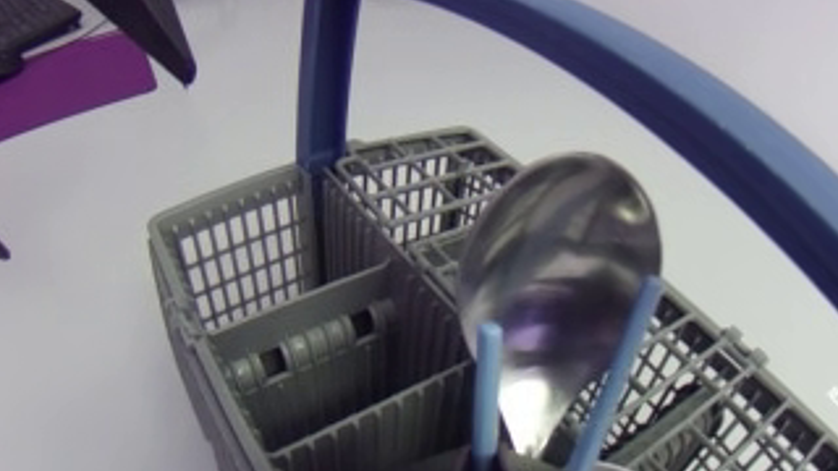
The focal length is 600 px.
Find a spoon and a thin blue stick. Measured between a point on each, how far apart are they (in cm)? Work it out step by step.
Spoon: pixel (561, 252), depth ≈ 10.5 cm
Thin blue stick: pixel (593, 438), depth ≈ 11.6 cm
Difference across the image ≈ 3.7 cm
Depth difference = 11.6 - 10.5 = 1.1 cm
Total distance = √(difference across the image² + depth difference²) = √(3.7² + 1.1²) = 3.9 cm
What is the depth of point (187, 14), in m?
0.672
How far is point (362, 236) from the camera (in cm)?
21.8
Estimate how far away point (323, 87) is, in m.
0.198
